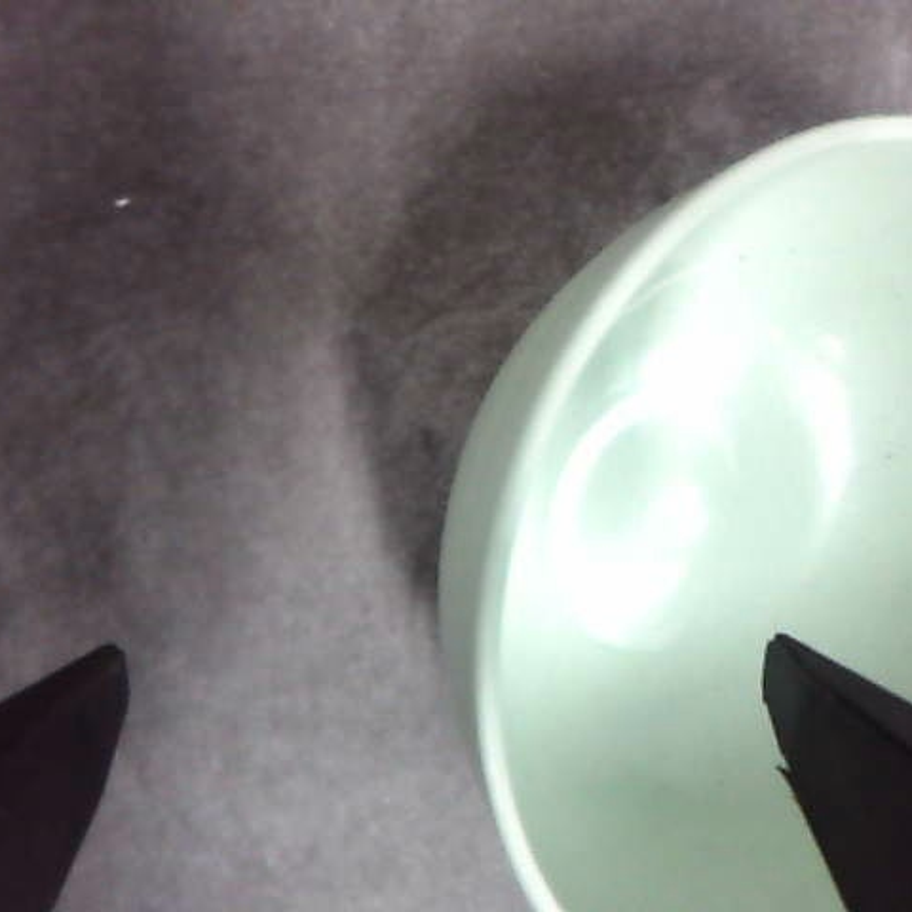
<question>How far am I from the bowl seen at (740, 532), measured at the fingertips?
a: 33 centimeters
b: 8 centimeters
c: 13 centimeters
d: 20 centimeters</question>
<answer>b</answer>
